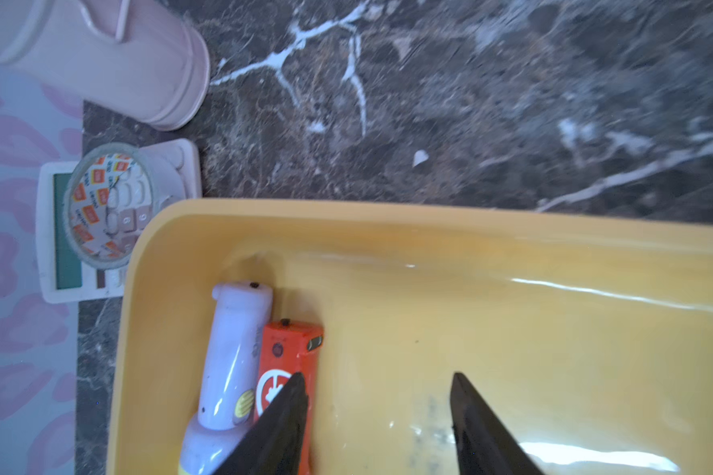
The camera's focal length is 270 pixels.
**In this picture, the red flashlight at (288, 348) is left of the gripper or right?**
left

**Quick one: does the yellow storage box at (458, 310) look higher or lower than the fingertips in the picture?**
higher

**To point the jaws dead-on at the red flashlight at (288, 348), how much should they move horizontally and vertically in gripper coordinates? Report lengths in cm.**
left by 5.7 cm; down by 5.1 cm

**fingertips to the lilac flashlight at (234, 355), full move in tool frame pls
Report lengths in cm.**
left by 9.6 cm; down by 6.2 cm; forward by 6.4 cm

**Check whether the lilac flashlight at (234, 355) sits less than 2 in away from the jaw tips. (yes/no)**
no

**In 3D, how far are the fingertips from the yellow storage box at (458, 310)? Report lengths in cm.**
around 8.6 cm

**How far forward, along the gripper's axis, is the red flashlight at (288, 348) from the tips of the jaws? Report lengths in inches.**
around 2.4 in

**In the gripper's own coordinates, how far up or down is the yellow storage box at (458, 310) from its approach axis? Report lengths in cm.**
down by 2.6 cm

